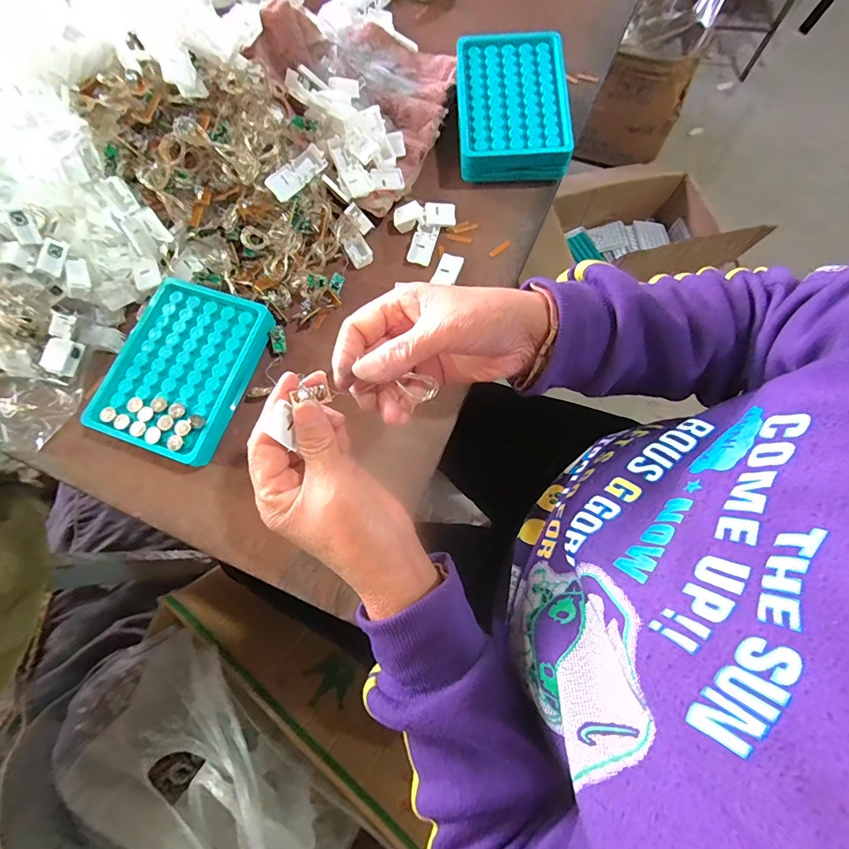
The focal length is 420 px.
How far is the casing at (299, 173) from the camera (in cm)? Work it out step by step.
Edge pixels: (272, 193), (323, 153)
Actual size: about 5.3 cm
Size in pixels = sqrt((323 - 272)^2 + (193 - 153)^2) = 65 px
Depth = focal length * actual size / size in pixels = 420 * 5.3 / 65 = 34.2 cm
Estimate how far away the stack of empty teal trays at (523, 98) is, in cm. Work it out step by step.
Edge pixels: (515, 33), (515, 182)
Actual size: about 13.9 cm
Size in pixels = 182 - 33 = 149 px
Depth = focal length * actual size / size in pixels = 420 * 13.9 / 149 = 39.2 cm
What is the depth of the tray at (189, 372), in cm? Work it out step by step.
Edge pixels: (220, 291), (140, 447)
Actual size: about 13.8 cm
Size in pixels = sqrt((220 - 140)^2 + (447 - 291)^2) = 175 px
Depth = focal length * actual size / size in pixels = 420 * 13.8 / 175 = 33.1 cm
